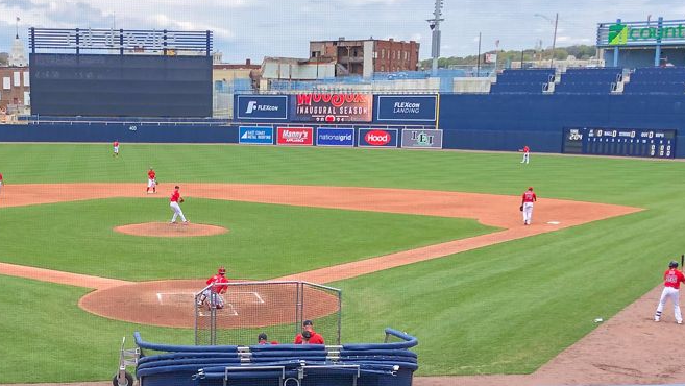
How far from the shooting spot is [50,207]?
34.3m

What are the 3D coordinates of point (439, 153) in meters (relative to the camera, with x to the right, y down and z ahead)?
(6.38, -2.56, 64.18)

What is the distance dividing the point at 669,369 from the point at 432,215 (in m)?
18.2

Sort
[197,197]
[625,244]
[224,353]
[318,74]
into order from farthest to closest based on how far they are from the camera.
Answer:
[318,74]
[197,197]
[625,244]
[224,353]

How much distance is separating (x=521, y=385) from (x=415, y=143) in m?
53.4

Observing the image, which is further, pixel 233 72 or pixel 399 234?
pixel 233 72

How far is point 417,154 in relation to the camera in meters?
63.2

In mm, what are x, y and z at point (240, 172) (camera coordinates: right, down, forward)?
(-5456, -1091, 49737)

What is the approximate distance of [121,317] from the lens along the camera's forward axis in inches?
713

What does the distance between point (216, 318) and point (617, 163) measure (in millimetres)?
44038

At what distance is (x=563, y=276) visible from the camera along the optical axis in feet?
77.8

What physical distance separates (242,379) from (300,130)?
2236 inches

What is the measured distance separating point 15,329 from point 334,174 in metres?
32.9

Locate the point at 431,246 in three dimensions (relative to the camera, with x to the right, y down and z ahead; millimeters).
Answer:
(2536, 1575, 27563)

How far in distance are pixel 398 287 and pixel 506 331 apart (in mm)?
3956

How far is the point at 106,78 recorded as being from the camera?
5853 cm

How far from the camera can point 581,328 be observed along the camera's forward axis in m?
18.8

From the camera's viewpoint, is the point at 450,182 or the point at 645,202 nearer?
the point at 645,202

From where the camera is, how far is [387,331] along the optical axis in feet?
50.3

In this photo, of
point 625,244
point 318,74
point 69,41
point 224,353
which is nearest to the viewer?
point 224,353

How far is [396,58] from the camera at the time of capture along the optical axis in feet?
266

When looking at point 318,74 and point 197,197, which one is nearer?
point 197,197

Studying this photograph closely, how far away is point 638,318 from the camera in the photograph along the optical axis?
19.8 m
